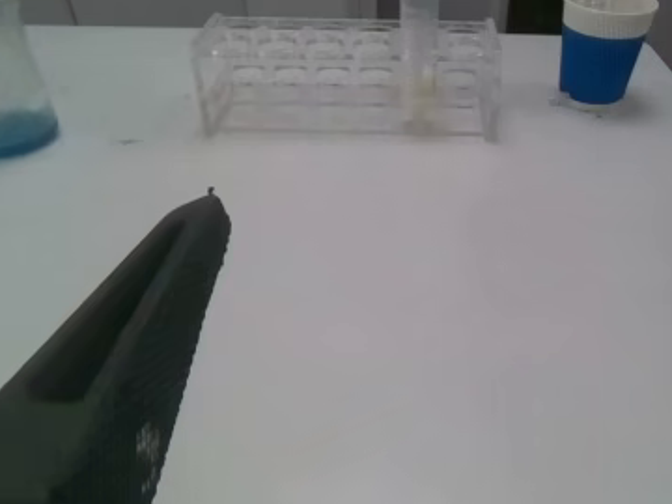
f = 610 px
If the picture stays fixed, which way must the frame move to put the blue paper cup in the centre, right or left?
right
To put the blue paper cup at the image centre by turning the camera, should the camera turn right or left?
right
